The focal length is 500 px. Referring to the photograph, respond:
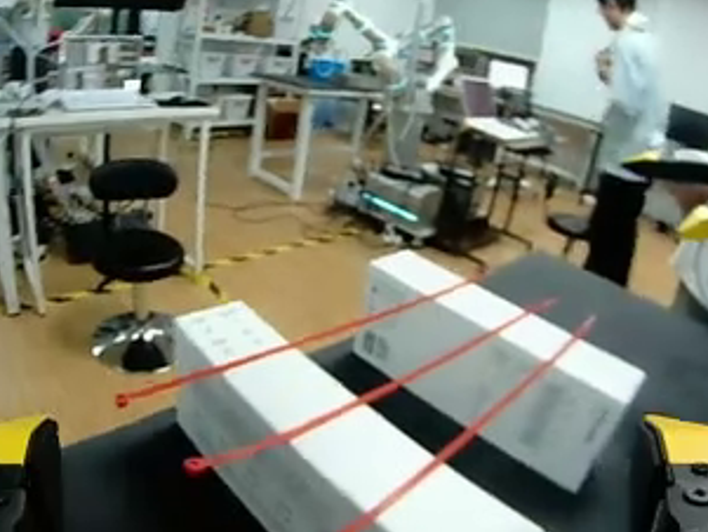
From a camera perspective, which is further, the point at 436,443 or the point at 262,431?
the point at 436,443

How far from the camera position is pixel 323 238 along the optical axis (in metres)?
2.802

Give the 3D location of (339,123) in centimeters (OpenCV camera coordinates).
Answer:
(-16.9, -169.3, 577.5)

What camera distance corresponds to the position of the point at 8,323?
5.125 ft

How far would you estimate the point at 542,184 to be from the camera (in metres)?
4.856

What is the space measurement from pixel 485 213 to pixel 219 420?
3.284 m

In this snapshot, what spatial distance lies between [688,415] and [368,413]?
45.4 cm

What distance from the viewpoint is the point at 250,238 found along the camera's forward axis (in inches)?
104.19

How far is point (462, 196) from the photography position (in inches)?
110.80

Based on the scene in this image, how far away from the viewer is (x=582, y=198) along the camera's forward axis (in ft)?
14.945

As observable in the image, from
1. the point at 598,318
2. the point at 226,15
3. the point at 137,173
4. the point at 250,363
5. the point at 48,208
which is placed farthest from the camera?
the point at 226,15

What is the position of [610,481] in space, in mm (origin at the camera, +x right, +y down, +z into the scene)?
(240, 210, 397)

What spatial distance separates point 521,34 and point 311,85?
3340 mm

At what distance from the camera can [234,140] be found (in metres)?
4.631

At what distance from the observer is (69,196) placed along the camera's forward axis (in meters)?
2.496

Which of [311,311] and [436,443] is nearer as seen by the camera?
[436,443]

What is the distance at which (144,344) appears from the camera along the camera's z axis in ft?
5.367

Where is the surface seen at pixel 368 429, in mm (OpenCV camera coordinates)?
(8, 98, 286)

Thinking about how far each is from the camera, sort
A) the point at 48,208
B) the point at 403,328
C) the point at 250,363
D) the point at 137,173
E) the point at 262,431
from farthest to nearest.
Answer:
the point at 48,208
the point at 137,173
the point at 403,328
the point at 250,363
the point at 262,431

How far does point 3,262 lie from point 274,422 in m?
1.750

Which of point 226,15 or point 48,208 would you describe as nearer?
point 48,208

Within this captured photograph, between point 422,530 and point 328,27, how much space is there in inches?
115.78

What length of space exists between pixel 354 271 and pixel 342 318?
44.3cm
